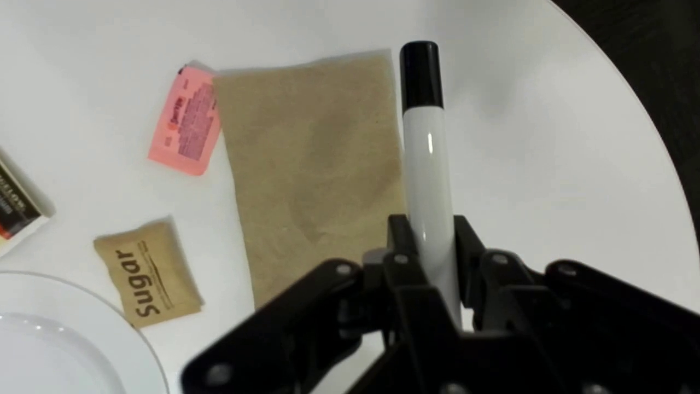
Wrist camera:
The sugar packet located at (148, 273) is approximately 4.6 centimetres in width.
